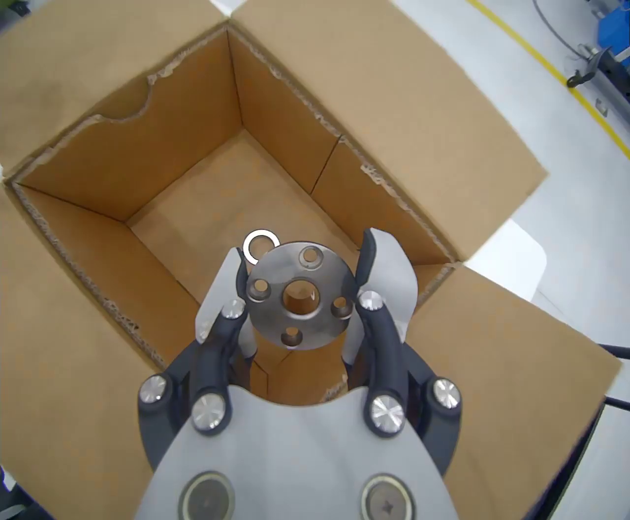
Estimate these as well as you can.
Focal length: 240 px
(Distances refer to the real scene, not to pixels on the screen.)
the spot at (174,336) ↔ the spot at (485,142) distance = 32.2 cm
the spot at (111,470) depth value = 14.3 cm
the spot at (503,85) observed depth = 123.2 cm
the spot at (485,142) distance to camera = 19.4 cm
